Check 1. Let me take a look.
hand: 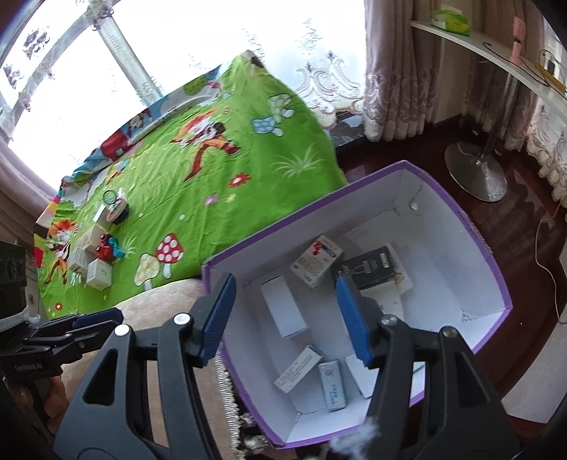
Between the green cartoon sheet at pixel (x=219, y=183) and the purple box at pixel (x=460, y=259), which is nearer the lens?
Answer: The closer one is the purple box.
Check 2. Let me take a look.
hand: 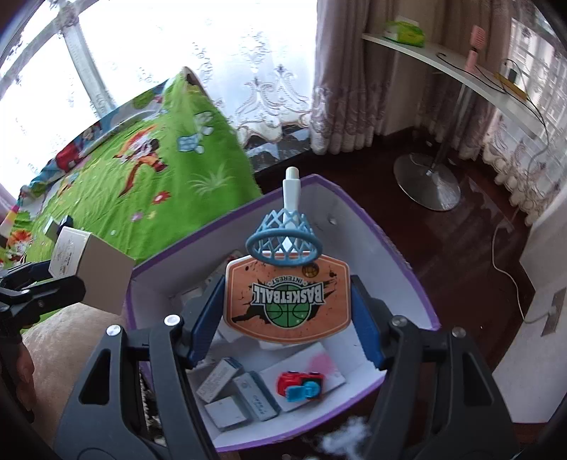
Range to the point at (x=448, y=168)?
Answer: Depth: 102.6 centimeters.
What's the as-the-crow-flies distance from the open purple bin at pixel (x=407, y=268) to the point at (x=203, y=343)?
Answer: They're about 20.6 centimeters apart.
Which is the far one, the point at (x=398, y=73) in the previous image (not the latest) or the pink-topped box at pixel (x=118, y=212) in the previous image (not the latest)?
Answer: The point at (x=398, y=73) in the previous image (not the latest).
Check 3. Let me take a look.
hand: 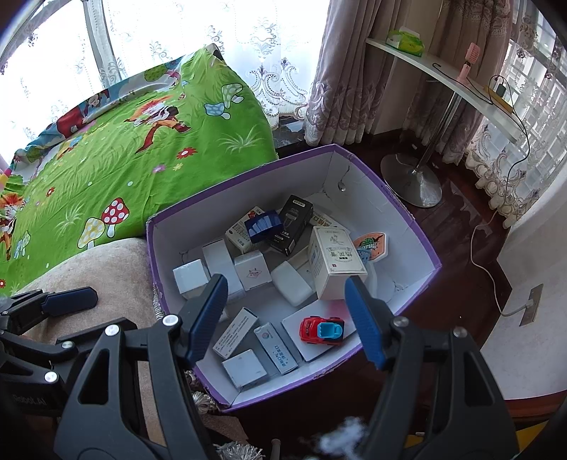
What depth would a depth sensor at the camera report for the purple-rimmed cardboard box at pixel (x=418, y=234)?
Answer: Looks like 24.9 centimeters.
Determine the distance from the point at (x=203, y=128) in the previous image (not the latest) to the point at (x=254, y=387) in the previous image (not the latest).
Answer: I'd say 39.1 centimeters.
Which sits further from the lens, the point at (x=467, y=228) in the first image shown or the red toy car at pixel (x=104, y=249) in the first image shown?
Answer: The red toy car at pixel (x=104, y=249) in the first image shown, by depth.
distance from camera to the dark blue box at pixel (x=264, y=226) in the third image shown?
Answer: That's 29.4 centimeters.
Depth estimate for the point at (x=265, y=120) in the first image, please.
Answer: Somewhere near 35.1 centimeters.
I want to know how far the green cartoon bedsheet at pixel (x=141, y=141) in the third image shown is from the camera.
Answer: Looks like 34.1 centimeters.
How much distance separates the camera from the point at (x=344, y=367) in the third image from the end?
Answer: Maybe 22.8 centimeters.
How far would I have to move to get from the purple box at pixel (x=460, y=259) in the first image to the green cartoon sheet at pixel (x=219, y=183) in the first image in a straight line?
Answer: About 37.2 centimeters, straight-line.
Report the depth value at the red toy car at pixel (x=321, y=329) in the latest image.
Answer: Looks like 21.4 centimeters.
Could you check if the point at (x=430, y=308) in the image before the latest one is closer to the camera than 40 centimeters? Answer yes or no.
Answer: yes
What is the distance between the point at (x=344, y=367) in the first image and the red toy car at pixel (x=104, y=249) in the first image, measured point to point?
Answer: Around 44.5 centimeters.
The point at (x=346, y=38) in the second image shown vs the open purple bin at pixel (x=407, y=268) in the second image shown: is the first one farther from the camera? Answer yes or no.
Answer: yes
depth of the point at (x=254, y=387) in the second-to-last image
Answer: Roughly 21.5 centimeters.
